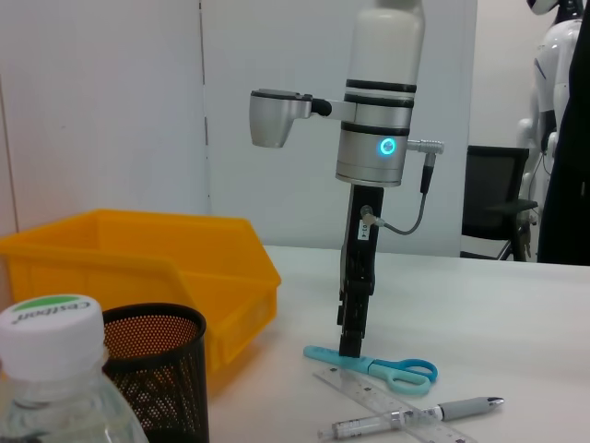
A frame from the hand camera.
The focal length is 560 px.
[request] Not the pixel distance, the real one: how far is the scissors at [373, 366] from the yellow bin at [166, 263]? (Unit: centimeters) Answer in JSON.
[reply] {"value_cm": 20.1}
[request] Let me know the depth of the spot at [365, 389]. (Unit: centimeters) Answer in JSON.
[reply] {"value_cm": 46.4}
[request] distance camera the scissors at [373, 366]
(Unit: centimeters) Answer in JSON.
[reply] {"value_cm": 49.1}
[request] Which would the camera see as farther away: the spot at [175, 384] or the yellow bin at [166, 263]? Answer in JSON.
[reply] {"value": "yellow bin at [166, 263]"}
